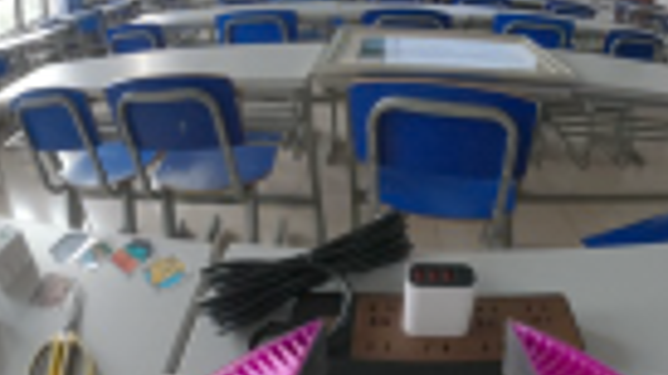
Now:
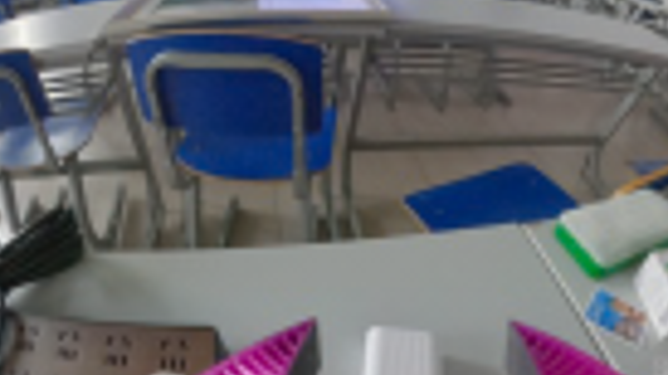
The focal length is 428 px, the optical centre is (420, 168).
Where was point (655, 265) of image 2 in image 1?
out of view
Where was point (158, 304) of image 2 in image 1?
[489, 287]
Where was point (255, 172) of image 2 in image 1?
[449, 212]
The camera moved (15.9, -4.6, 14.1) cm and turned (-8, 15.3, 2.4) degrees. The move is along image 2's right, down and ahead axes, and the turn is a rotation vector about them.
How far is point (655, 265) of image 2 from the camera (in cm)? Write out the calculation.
Same point in image 1: out of view, so can't triangulate
Estimated depth ≈ 33.5 cm
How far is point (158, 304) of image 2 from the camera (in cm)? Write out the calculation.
Same point in image 1: (489, 287)
Lens distortion: too large to triangulate
Estimated depth ≈ 26.5 cm
